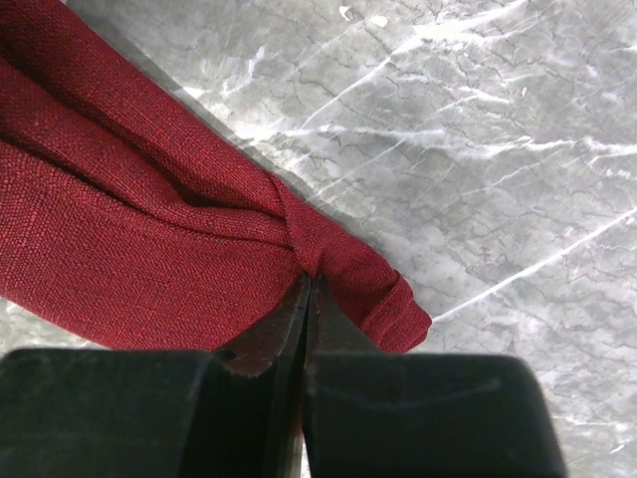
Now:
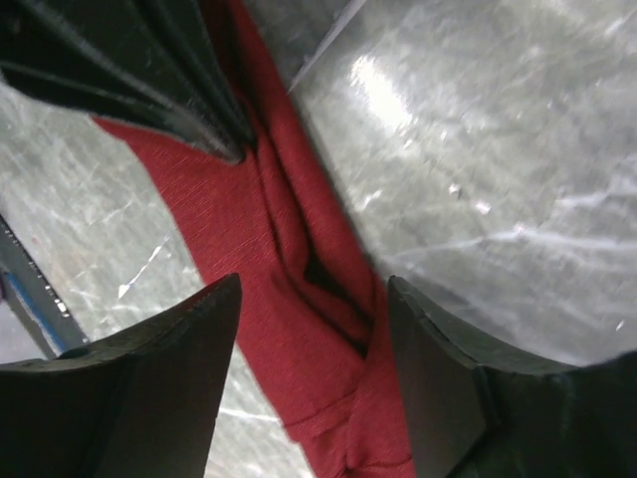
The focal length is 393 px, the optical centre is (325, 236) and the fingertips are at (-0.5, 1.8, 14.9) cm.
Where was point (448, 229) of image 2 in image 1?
[353, 61]
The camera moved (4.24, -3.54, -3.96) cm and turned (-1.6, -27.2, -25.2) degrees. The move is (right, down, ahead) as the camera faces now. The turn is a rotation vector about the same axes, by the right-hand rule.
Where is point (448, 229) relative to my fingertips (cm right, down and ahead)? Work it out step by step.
Same point in image 1: (353, 61)
Lens distortion: small
With the camera's turn undone = (353, 61) rotated by (1.6, 27.2, 25.2) degrees = (660, 90)
Disparity in x = 660 - 448 = 212 px
Pixels from centre = 660 - 325 = 335 px
Depth = (focal length * move right - pixels from centre * move ahead) / disparity = (393 * 4.24 - 335 * (-3.96)) / 212 = (1666.32 - (-1326.6)) / 212 = 2992.92 / 212 = 14.1 cm
Right of the camera = (x - centre x) * depth / focal length = (448 - 325) * 14.1 / 393 = 4.4 cm
Down from the camera = (y - centre y) * depth / focal length = (229 - 236) * 14.1 / 393 = -0.3 cm
From the fingertips = (right, down, depth) - fingertips = (4.4, -0.3, 14.1) - (-0.5, 1.8, 14.9) = (4.9, -2.1, -0.8) cm
Between the fingers? no
